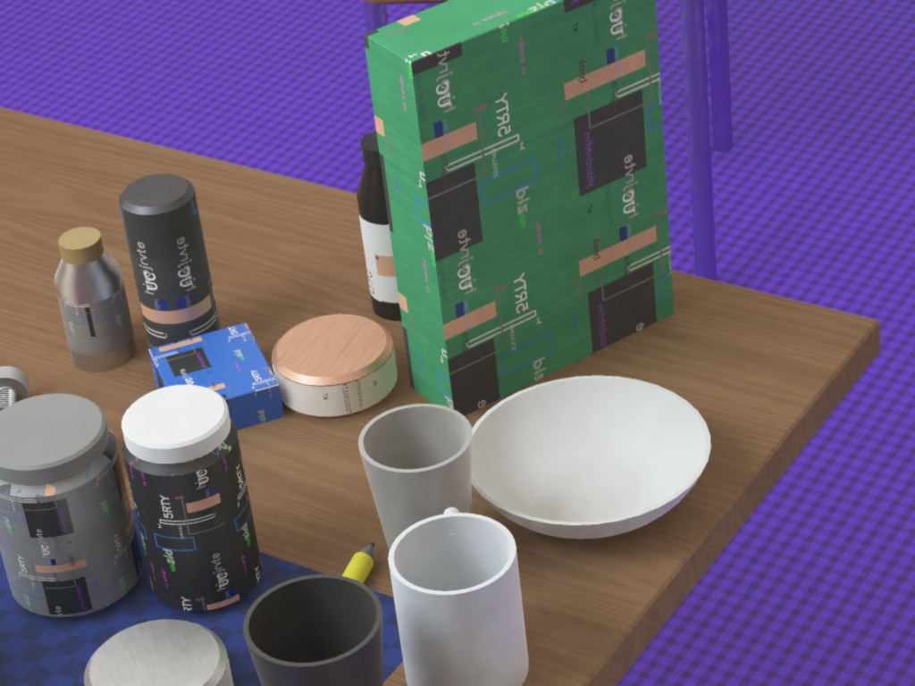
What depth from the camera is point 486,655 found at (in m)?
1.406

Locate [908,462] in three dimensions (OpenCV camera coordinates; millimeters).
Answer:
(513, 136, 2783)

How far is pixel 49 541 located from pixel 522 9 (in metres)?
0.447

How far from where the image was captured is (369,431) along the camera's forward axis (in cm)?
150.8

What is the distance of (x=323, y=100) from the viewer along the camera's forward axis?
11.941 feet

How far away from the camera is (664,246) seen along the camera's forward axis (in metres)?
1.711

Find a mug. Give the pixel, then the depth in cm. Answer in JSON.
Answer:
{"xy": [460, 620], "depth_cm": 138.7}

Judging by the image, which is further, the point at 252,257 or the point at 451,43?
the point at 252,257

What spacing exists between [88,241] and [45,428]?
0.832ft

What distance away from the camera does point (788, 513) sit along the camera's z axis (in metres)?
2.729

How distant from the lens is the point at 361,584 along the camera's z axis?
136.8 cm

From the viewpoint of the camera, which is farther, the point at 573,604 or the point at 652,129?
the point at 652,129

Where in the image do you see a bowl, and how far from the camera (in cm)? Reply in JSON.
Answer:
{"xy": [588, 455], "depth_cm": 161.2}

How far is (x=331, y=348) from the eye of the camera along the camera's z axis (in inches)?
66.55

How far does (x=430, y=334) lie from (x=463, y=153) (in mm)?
141

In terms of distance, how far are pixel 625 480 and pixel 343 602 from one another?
0.275 meters

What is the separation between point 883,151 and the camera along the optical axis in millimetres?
3358

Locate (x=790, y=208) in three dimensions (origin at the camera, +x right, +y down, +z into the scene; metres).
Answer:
(0.444, -0.179, 3.259)
